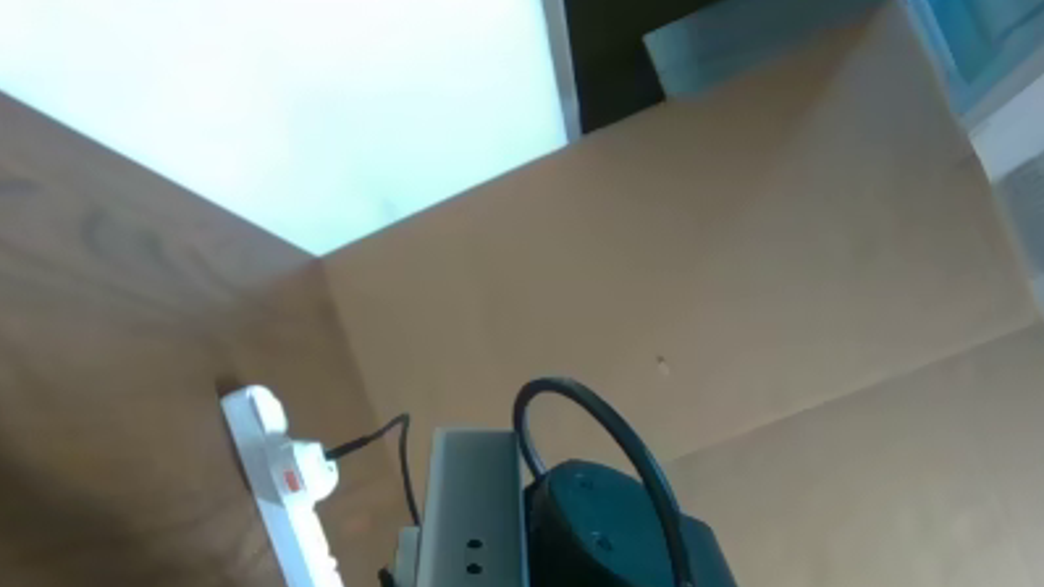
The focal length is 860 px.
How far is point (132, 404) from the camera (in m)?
0.570
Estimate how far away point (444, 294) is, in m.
1.093
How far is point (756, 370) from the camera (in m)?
0.995
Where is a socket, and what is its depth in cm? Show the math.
Position in the image: (295, 512)
Opposite edges: (264, 519), (330, 493)
Span in the image = √((330 − 264)² + (519 − 493)²) = 71 px
Physical span ≈ 5.8 cm
Distance from the camera = focal length × physical span / span in the image = 860 × 5.8 / 71 = 70.3 cm
